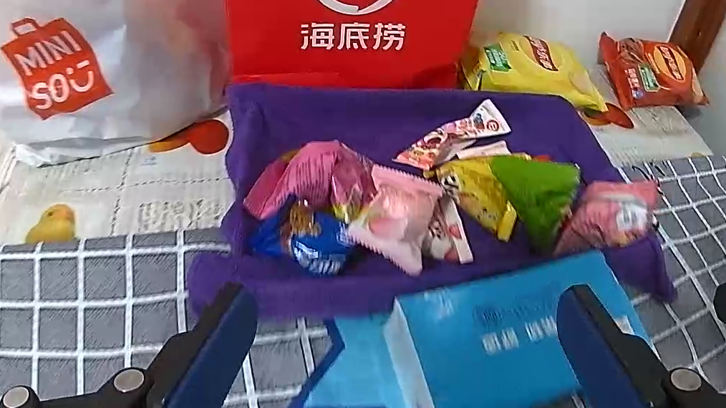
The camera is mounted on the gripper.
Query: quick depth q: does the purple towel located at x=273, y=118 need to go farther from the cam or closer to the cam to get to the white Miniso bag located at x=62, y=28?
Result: Closer
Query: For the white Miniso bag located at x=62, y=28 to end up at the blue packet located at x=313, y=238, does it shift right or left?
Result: Right
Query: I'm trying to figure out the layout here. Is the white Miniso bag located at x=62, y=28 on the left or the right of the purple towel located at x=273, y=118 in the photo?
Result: Left
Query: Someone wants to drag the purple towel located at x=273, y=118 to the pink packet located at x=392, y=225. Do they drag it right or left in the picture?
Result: Right
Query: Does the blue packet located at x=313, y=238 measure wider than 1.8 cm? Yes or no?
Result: Yes
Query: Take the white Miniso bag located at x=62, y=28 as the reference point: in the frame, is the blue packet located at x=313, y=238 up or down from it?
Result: Down
